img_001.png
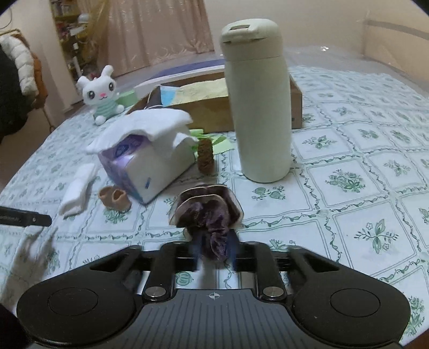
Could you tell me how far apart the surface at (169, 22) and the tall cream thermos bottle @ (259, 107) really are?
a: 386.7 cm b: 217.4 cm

b

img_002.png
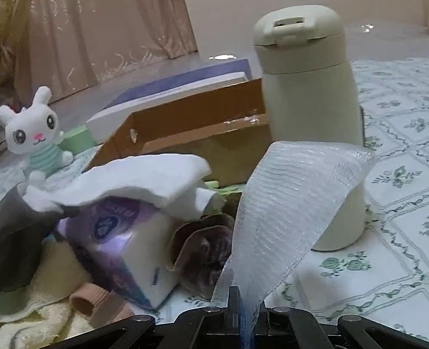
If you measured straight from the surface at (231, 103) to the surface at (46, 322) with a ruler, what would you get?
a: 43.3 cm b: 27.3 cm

a

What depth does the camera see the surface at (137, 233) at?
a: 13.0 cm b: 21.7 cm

b

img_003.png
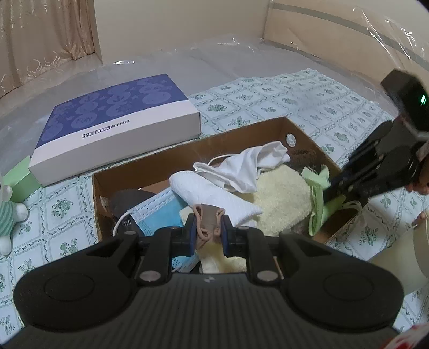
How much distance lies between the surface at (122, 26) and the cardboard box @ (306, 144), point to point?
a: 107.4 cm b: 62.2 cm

a

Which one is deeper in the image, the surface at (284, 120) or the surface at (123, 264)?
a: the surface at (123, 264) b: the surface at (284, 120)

b

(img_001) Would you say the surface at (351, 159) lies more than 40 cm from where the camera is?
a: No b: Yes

a

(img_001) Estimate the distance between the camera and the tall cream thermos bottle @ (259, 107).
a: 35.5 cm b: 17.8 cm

b

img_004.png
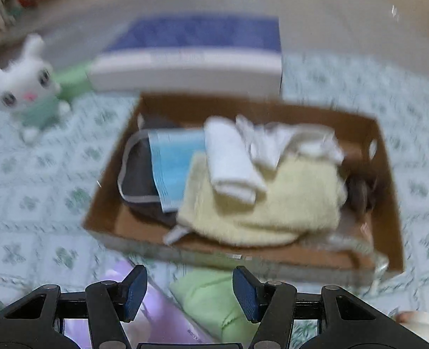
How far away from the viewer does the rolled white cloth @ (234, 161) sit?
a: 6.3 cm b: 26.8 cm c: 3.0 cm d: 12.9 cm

b

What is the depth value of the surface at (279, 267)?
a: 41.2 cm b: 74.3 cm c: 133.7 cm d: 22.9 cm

d

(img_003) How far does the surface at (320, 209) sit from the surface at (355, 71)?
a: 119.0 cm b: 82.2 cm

a

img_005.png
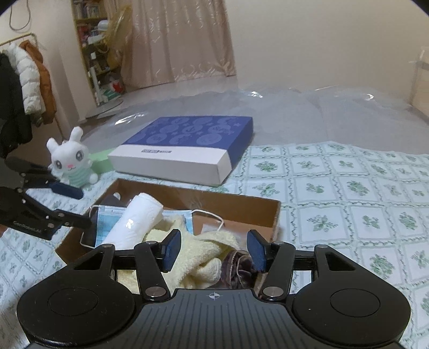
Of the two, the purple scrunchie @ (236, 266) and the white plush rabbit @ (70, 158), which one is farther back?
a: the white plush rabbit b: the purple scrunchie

a

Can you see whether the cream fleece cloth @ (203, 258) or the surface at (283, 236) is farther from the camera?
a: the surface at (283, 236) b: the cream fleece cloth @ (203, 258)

a

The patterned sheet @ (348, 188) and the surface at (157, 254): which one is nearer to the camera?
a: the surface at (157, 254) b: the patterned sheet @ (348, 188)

a

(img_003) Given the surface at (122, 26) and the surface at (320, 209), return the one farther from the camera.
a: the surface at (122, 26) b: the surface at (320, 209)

a

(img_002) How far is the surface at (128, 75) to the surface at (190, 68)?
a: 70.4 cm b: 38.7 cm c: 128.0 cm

a

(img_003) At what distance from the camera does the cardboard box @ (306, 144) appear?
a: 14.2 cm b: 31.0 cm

b

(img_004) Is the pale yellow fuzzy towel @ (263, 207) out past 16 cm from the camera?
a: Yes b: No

a

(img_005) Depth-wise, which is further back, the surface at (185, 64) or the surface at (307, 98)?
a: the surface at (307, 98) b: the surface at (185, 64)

b

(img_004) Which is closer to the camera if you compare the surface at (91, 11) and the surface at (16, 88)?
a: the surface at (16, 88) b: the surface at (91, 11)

a

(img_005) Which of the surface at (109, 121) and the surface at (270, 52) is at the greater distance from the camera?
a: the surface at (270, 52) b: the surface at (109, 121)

b

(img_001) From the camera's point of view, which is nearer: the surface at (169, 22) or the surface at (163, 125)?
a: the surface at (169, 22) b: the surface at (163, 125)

b

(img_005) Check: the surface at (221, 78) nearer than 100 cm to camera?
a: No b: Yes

a

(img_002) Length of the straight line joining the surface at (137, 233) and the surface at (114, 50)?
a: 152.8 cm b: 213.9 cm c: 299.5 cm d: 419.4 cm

b

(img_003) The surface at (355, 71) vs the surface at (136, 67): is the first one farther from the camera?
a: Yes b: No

a

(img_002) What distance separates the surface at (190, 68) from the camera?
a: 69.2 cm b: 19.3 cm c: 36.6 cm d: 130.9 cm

d

